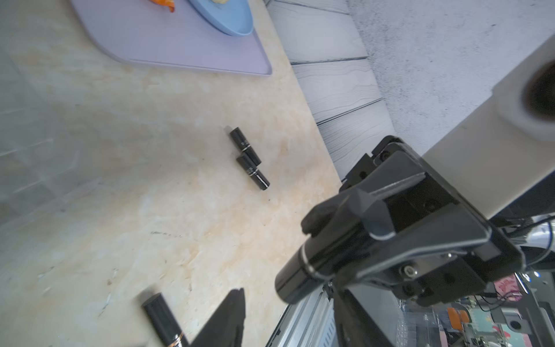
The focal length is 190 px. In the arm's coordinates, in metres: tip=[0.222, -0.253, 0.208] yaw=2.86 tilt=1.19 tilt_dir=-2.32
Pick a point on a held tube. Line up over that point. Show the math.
Held tube: at (296, 274)
Going straight down, the gripper lands at: (151, 297)
Gap right in the picture ≈ 0.002 m
Gap up in the picture ≈ 0.008 m
Picture right, in the arm's axes = (cos(yaw), sin(yaw)) = (cos(2.86), sin(2.86)) = (-0.961, 0.278)
Picture up, in the arm's axes = (-sin(yaw), cos(yaw)) = (-0.278, -0.961)
Move = gap right × picture right + gap up × picture up = 0.002 × (-0.961, 0.278) + 0.008 × (-0.278, -0.961) = (-0.004, -0.007) m
Goal = tip + move = (0.222, -0.253) + (-0.004, -0.007) = (0.218, -0.260) m
Distance to move = √((-0.004)² + (-0.007)²) = 0.008 m
Lined up before the move (within 0.02 m)? 0.008 < 0.02, so yes
